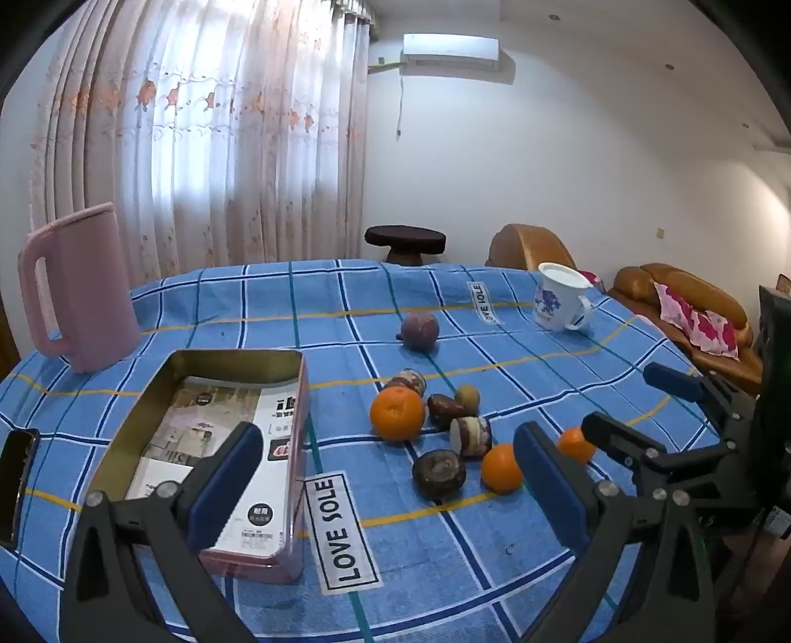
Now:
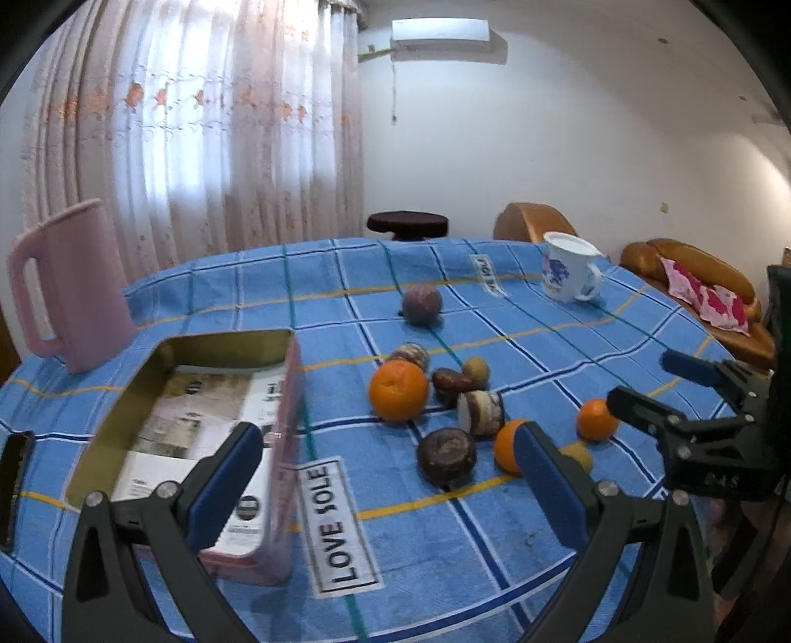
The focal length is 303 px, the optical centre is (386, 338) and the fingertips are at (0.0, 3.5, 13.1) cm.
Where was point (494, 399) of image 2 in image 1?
[482, 425]
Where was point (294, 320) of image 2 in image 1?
[298, 338]
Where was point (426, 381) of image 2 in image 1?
[423, 406]
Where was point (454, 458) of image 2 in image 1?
[446, 476]
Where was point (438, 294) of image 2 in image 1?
[435, 321]
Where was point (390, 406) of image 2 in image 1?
[390, 427]
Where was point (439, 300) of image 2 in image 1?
[436, 328]
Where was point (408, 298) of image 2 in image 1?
[407, 325]
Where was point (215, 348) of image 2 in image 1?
[225, 362]
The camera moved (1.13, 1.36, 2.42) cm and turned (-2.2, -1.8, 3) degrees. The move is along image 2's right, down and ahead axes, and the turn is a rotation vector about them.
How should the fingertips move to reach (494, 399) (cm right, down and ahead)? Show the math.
Same point in image 1: (482, 425)
Lens distortion: small
With the camera's turn undone = (482, 425) rotated by (2.2, 1.8, -3) degrees = (496, 408)
Shift in y = 408 - 399 = 9 px, too small to triangulate
Depth ~ 20.4 cm
Right of the camera ~ 7.7 cm
Down from the camera ~ 4.4 cm
Offset = (right, down, depth) - fingertips = (7.7, 4.4, 20.4) - (0.0, 3.5, 13.1) = (7.7, 0.9, 7.3) cm
Would the fingertips close on that exact spot? no
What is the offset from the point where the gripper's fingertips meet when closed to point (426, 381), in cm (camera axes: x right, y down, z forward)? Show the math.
Same point in image 1: (423, 406)
Lens distortion: too large to triangulate
Depth ~ 22.7 cm
Right of the camera = (x - centre x) * depth / focal length = (426 - 386) * 22.7 / 303 = 3.0 cm
Down from the camera = (y - centre y) * depth / focal length = (381 - 338) * 22.7 / 303 = 3.2 cm
Offset = (right, down, depth) - fingertips = (3.0, 3.2, 22.7) - (0.0, 3.5, 13.1) = (3.0, -0.3, 9.6) cm
Would the fingertips close on that exact spot? no
